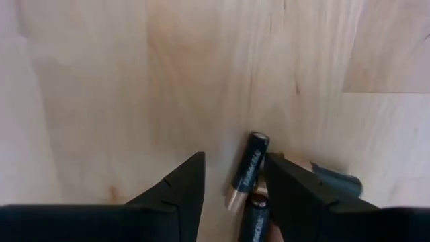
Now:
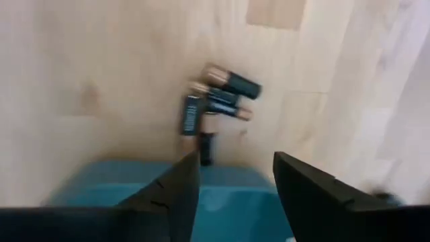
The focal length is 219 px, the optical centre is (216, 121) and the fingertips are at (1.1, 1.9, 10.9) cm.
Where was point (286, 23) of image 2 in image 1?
[406, 87]
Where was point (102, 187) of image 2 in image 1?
out of view
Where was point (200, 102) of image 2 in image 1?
[266, 210]
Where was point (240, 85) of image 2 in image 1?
[334, 184]
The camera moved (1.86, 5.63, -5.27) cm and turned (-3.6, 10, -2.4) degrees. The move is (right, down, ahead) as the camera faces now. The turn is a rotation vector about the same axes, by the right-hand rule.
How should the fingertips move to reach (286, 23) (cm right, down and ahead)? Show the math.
Same point in image 1: (406, 87)
Lens distortion: small
Corrected for the turn = (406, 87) rotated by (3.6, -10, 2.4) degrees = (350, 84)
Shift in x = 350 − 286 = 64 px
Pixels from centre = 350 − 216 = 134 px
Depth = (focal length × move right − pixels from centre × move ahead) / shift = (219 × 1.86 − 134 × (-5.27)) / 64 = (407.34 − (-706.18)) / 64 = 1113.52 / 64 = 17.4 cm
Right of the camera = (x − centre x) × depth / focal length = (286 − 216) × 17.4 / 219 = 5.6 cm
Down from the camera = (y − centre y) × depth / focal length = (23 − 121) × 17.4 / 219 = -7.8 cm
Offset = (right, down, depth) − fingertips = (5.6, -7.8, 17.4) − (1.1, 1.9, 10.9) = (4.5, -9.7, 6.5) cm
Would closing now pinch that exact spot? no
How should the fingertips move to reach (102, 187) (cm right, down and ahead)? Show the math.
Same point in image 1: out of view, so can't triangulate
Estimated depth ≈ 14.0 cm
Right of the camera = (x − centre x) × depth / focal length = (102 − 216) × 14.0 / 219 = -7.3 cm
Down from the camera = (y − centre y) × depth / focal length = (187 − 121) × 14.0 / 219 = 4.2 cm
Offset = (right, down, depth) − fingertips = (-7.3, 4.2, 14.0) − (1.1, 1.9, 10.9) = (-8.4, 2.3, 3.1) cm
Would closing now pinch that exact spot? no
